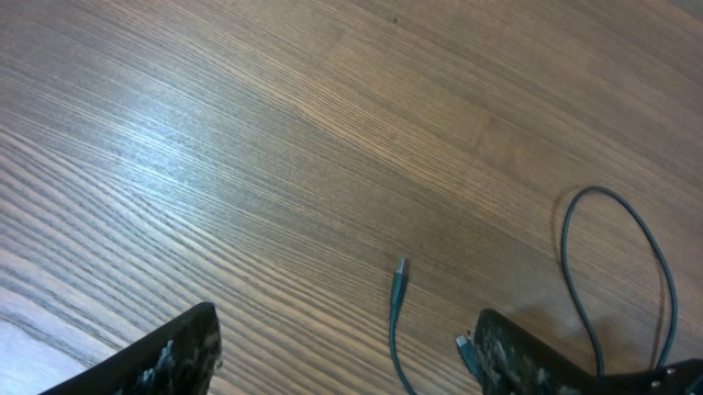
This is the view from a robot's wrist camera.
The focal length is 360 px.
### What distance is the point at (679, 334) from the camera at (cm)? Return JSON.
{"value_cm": 33.9}

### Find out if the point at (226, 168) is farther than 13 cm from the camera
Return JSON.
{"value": true}

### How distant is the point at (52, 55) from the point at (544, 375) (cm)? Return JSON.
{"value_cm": 37.2}

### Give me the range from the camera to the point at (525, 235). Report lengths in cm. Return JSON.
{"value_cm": 32.8}

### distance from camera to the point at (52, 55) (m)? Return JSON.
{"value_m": 0.276}

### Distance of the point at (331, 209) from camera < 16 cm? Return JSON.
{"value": false}

